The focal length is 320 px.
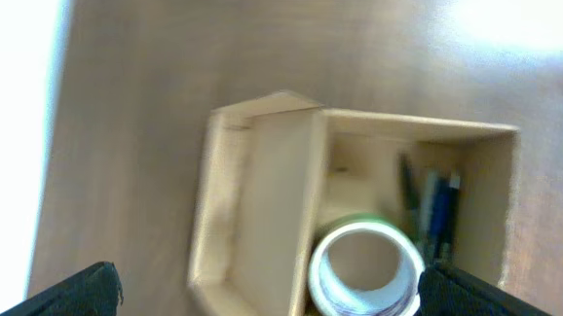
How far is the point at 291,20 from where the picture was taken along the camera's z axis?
0.370 m

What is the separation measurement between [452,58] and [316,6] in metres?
0.158

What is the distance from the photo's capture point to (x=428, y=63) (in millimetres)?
334

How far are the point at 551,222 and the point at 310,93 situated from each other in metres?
0.265

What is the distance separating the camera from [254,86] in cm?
37.4

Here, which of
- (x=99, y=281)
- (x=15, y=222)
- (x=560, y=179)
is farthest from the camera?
(x=15, y=222)

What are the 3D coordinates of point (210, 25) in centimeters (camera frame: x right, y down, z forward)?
(-8.8, -16.4, 39.2)

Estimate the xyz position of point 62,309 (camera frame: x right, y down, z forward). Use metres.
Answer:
(-0.050, 0.034, 0.069)

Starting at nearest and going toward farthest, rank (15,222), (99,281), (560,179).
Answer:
1. (99,281)
2. (560,179)
3. (15,222)

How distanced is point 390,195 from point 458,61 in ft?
0.504

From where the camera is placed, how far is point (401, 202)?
331mm

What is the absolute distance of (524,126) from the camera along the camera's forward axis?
12.26 inches

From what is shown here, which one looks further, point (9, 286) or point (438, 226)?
point (9, 286)

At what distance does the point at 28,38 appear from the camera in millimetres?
392

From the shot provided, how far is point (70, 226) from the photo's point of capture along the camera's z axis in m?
0.420

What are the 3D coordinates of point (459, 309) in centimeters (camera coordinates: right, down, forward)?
(4.3, 3.7, 7.7)

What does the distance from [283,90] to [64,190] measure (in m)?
0.332

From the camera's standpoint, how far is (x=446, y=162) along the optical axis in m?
0.324

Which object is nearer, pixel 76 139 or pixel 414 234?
pixel 414 234

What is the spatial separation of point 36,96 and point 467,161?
0.528 metres

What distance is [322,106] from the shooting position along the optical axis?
0.355m

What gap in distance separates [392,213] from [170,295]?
0.279 m

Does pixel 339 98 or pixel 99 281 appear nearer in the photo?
pixel 99 281
